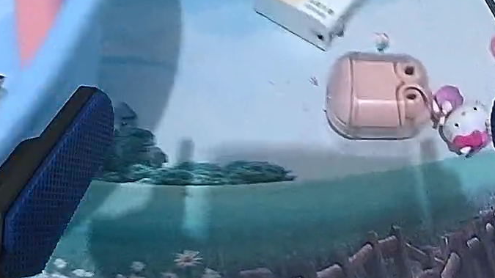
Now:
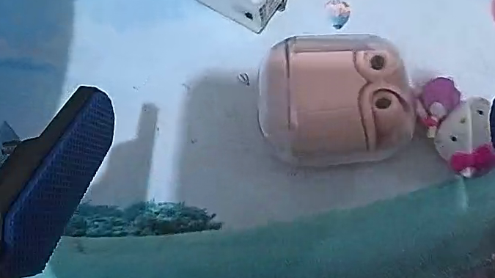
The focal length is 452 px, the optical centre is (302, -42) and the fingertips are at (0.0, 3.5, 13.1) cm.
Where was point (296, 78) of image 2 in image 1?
[354, 76]
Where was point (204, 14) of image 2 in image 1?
[285, 34]
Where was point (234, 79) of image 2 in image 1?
[307, 80]
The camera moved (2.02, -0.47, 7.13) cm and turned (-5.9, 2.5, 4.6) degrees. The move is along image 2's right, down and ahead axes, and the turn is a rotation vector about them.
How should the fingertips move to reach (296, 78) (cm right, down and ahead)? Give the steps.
Same point in image 1: (354, 76)
Lens distortion: small
Without the rotation = (354, 76) rotated by (5.9, -2.5, -4.6) degrees = (340, 23)
Shift in y = 23 - 78 = -55 px
Pixels from centre = 23 - (-42) = 65 px
Depth = (focal length * move down - pixels from centre * move ahead) / shift = (452 * (-0.47) - 65 * 7.13) / (-55) = (-212.44 - 463.45) / (-55) = -675.89 / (-55) = 12.3 cm
Right of the camera = (x - centre x) * depth / focal length = (296 - 302) * 12.3 / 452 = -0.2 cm
Down from the camera = (y - centre y) * depth / focal length = (78 - (-42)) * 12.3 / 452 = 3.3 cm
From the fingertips = (right, down, depth) - fingertips = (-0.2, 3.3, 12.3) - (0.0, 3.5, 13.1) = (-0.2, -0.2, -0.8) cm
Between the fingers? yes
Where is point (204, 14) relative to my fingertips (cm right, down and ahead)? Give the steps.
Same point in image 1: (285, 34)
Lens distortion: small
Without the rotation = (285, 34) rotated by (5.9, -2.5, -4.6) degrees = (270, -11)
Shift in x = 270 - 204 = 66 px
Pixels from centre = 270 - 302 = -32 px
Depth = (focal length * move right - pixels from centre * move ahead) / shift = (452 * 2.02 - (-32) * 7.13) / 66 = (913.04 - (-228.16)) / 66 = 1141.2 / 66 = 17.3 cm
Right of the camera = (x - centre x) * depth / focal length = (204 - 302) * 17.3 / 452 = -3.8 cm
Down from the camera = (y - centre y) * depth / focal length = (14 - (-42)) * 17.3 / 452 = 2.1 cm
From the fingertips = (right, down, depth) - fingertips = (-3.8, 2.1, 17.3) - (0.0, 3.5, 13.1) = (-3.8, -1.4, 4.2) cm
Between the fingers? no
